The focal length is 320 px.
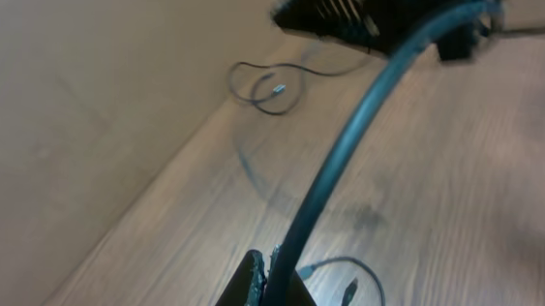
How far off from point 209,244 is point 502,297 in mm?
476

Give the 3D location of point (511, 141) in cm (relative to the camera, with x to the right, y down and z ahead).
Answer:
(45.9, -2.1, 60.1)

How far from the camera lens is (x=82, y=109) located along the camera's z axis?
52.3 cm

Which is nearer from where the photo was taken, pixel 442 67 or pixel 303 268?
pixel 303 268

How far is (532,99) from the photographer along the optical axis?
0.649m

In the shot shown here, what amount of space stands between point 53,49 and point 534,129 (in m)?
0.850

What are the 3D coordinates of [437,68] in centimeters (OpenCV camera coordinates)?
(39.3, -20.2, 75.1)

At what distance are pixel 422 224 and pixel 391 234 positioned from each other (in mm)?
57

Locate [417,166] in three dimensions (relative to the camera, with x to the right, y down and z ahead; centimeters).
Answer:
(28.0, 2.5, 60.7)

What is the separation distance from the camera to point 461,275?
19.04 inches

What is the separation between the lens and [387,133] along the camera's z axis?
0.664 m

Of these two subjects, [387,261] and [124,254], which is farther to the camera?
[124,254]

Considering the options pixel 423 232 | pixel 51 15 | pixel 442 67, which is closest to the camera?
pixel 51 15

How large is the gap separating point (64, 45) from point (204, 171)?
34.4 centimetres

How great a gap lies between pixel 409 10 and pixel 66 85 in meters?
0.515

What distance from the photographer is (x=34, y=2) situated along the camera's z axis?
1.371 ft

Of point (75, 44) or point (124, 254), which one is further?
point (124, 254)

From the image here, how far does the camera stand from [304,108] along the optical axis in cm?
74.9

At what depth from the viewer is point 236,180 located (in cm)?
66.2

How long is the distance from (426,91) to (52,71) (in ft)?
2.367

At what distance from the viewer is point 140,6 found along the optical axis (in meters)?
0.544

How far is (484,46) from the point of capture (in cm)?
76.3

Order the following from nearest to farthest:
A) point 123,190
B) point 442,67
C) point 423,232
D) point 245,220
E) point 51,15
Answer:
point 51,15 < point 423,232 < point 245,220 < point 123,190 < point 442,67
